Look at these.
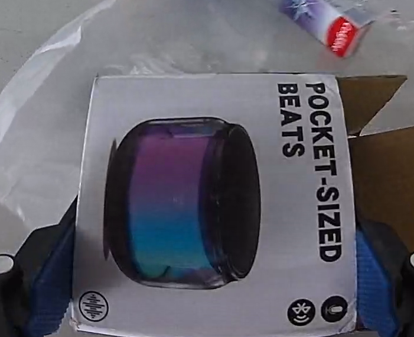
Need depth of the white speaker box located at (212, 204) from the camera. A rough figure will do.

10 centimeters

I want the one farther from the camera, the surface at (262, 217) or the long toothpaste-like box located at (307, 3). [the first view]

The long toothpaste-like box located at (307, 3)

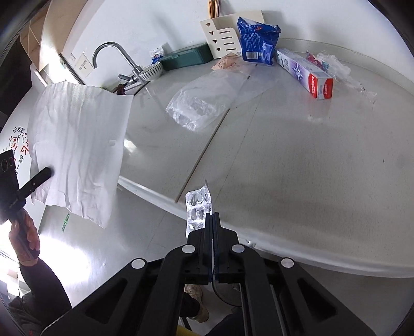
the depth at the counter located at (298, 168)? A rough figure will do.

18 centimeters

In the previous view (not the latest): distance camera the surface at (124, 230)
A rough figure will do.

10 centimeters

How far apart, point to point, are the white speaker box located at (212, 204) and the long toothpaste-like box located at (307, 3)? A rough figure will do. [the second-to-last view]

35 centimeters

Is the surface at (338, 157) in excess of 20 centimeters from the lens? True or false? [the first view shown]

False

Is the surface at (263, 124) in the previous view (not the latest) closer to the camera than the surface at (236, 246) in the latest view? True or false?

False

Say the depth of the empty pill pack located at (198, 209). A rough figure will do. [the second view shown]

17 centimeters

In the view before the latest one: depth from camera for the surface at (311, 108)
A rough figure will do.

11 centimeters

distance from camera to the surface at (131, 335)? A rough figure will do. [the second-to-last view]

9 centimeters

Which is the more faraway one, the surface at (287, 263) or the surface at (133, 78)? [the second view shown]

The surface at (133, 78)

